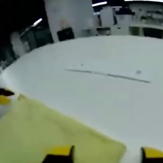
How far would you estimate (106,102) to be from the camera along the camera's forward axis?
0.638 ft

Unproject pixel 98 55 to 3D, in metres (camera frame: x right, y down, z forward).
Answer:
(0.063, -0.100, 0.397)

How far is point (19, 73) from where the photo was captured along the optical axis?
64.3 centimetres

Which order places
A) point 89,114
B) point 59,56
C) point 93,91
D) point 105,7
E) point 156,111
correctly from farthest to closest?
point 105,7, point 59,56, point 93,91, point 89,114, point 156,111

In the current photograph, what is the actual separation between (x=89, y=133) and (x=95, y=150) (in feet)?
0.102

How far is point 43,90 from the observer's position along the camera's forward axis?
31.6 centimetres

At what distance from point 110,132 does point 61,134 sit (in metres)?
0.083

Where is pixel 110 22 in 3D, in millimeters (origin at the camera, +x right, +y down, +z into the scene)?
(552, -1294, 1994)

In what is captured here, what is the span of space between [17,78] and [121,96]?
603mm

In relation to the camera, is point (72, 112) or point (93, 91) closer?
point (72, 112)

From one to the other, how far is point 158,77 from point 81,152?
228 mm

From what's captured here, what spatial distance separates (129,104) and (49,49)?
0.934m

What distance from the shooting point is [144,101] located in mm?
165

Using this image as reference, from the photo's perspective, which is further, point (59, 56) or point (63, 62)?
point (59, 56)

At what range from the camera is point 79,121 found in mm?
180

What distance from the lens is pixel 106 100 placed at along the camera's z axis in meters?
0.198

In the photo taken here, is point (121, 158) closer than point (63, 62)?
Yes

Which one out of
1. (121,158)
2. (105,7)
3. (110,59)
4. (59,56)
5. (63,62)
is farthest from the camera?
(105,7)

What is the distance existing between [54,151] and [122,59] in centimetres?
31.6

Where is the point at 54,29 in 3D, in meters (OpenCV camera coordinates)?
(-0.884, -1.580, 2.932)

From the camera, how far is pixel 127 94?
0.633 ft

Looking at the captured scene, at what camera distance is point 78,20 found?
8.615 ft

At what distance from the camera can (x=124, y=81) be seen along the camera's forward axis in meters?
0.227
